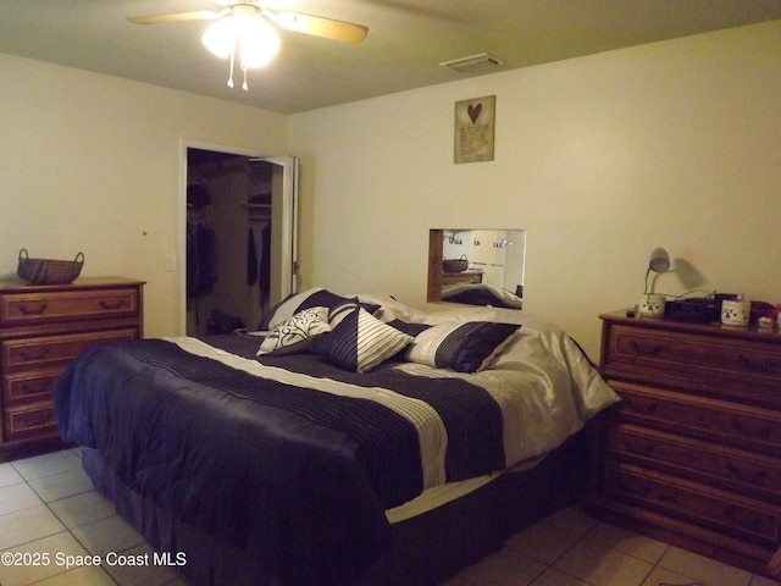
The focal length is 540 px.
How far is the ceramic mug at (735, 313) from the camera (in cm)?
228.7
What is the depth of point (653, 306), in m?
2.533
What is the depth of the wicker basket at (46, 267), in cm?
314.3
